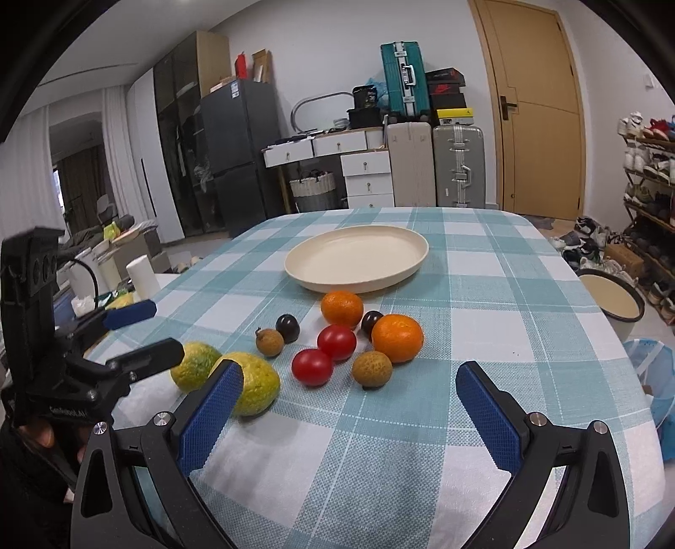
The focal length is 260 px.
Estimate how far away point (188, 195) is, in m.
2.616
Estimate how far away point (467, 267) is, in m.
0.340
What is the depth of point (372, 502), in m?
0.116
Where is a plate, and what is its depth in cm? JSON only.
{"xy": [362, 258], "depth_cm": 39.8}
